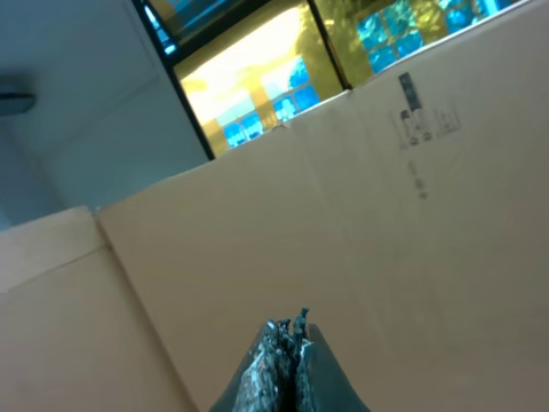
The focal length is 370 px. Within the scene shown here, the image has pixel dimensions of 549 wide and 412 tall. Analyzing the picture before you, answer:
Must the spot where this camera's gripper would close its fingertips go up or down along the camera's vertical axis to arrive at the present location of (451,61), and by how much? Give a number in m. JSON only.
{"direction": "up", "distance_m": 0.276}

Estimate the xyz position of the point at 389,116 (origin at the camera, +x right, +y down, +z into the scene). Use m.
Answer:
(0.212, -0.165, 0.668)

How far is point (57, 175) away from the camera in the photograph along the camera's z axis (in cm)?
370.1

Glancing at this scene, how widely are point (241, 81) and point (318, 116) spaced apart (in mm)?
2208

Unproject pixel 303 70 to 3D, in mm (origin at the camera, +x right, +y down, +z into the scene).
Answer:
(208, -948, 2577)

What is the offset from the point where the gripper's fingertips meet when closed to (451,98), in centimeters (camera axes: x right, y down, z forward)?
(29.7, -21.8, 52.0)

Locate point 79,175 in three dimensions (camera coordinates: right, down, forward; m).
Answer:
(-1.826, -0.287, 3.594)

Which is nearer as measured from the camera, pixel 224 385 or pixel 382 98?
pixel 382 98

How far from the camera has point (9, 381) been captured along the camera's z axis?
2.922 ft

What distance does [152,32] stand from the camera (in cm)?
288.0

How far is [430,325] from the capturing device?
2.465ft

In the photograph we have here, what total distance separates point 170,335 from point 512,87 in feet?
3.496

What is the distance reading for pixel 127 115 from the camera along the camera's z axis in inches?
124.49

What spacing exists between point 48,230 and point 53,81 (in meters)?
2.851

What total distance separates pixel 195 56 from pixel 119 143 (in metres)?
1.039

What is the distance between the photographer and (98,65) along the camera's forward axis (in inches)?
122.16

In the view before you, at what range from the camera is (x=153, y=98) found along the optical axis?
3.020 meters

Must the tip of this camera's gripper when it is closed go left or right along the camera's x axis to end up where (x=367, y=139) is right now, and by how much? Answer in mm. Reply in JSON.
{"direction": "right", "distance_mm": 173}

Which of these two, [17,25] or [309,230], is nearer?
[309,230]

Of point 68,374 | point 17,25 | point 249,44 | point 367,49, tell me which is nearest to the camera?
point 68,374

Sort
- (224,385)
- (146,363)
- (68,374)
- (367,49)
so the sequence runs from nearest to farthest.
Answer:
(68,374), (224,385), (146,363), (367,49)

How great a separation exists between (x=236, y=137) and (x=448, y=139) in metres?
2.428

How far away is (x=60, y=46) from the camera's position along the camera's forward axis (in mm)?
3188

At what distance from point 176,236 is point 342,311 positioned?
472 mm

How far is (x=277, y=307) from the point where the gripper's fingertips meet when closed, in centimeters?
85.0

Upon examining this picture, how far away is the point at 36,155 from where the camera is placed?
3.726m

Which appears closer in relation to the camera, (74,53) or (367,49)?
(367,49)
